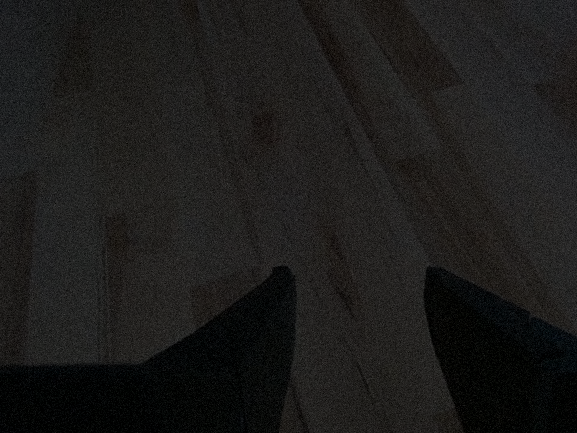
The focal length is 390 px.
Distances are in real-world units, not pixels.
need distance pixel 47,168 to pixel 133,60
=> 11.3cm
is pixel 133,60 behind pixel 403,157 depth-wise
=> Yes
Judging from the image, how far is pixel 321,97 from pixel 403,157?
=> 8.0cm
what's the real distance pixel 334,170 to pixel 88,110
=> 19.6cm
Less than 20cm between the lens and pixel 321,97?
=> No
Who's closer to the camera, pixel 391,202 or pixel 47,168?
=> Pixel 391,202
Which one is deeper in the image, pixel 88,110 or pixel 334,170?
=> Pixel 88,110
